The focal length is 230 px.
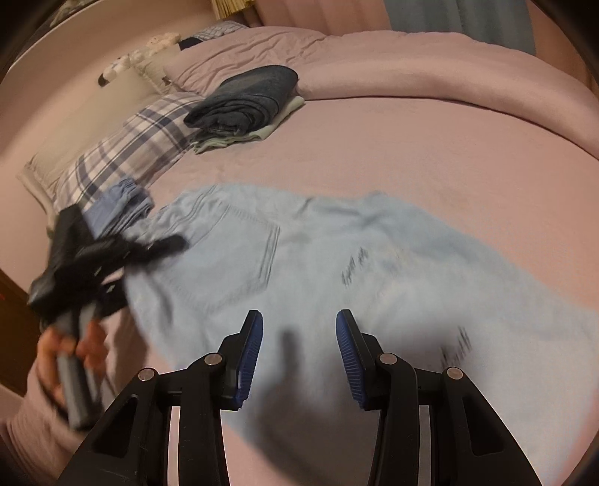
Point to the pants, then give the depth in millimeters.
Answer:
[337, 269], 166 millimeters

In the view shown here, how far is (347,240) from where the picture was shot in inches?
6.90

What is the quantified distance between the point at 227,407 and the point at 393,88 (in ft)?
1.680

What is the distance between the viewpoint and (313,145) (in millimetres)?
318

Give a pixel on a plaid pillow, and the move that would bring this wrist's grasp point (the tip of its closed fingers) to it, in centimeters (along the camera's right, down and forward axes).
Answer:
(131,149), offset (-43.9, -30.9, 31.8)

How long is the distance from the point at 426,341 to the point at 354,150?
0.249m

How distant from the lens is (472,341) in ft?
0.326

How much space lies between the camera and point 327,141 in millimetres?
315

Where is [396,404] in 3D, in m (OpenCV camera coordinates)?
(0.029, 0.045, 0.052)

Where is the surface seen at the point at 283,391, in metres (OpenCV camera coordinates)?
(-0.009, 0.089, 0.127)

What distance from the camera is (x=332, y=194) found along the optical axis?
0.236 metres

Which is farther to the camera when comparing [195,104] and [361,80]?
[195,104]

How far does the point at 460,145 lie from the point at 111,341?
20.80 inches

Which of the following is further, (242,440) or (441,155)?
(441,155)

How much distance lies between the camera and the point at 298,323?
6.02 inches

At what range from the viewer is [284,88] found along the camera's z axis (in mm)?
401

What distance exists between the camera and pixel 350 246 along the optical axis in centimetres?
17.1

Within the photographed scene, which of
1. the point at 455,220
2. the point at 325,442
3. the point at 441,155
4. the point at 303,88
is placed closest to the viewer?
the point at 325,442

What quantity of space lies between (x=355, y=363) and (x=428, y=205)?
0.171m
